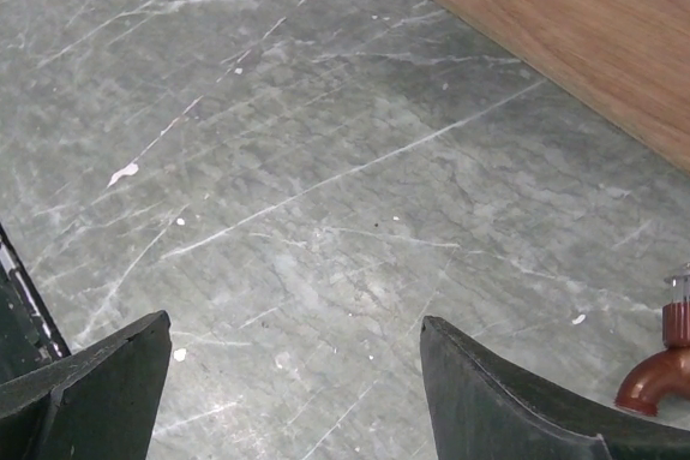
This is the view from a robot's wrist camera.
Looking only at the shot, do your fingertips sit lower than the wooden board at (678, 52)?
Yes.

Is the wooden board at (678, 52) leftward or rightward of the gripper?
Right.

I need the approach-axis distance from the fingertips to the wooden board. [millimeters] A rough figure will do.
About 225 mm.

